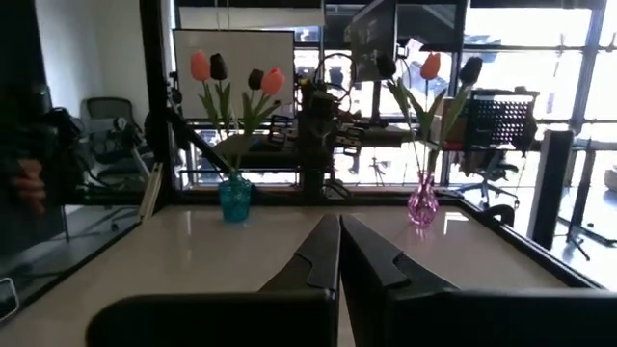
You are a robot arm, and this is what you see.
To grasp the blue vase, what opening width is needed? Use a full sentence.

The blue vase is roughly 6.2 cm across.

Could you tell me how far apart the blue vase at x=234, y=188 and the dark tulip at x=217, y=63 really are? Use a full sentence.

From the blue vase at x=234, y=188 to the dark tulip at x=217, y=63 it is 25.2 cm.

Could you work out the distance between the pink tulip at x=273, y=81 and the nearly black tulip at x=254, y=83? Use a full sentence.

As the crow flies, the pink tulip at x=273, y=81 to the nearly black tulip at x=254, y=83 is 13.4 cm.

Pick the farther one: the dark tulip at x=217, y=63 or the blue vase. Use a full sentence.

Out of the dark tulip at x=217, y=63 and the blue vase, the one further from the camera is the blue vase.

